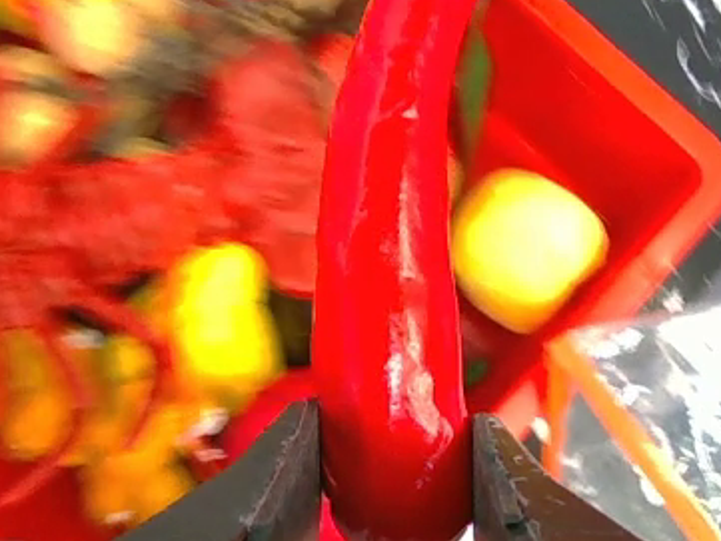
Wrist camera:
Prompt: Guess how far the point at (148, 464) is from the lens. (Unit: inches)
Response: 10.6 inches.

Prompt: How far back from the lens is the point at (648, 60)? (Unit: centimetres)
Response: 38.4 centimetres.

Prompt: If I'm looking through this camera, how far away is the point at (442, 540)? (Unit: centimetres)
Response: 13.1 centimetres.

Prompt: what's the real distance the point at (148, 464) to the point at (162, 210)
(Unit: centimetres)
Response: 8.7 centimetres.

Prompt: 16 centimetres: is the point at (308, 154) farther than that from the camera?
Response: Yes.

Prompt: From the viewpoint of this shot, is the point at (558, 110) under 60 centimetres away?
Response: Yes.

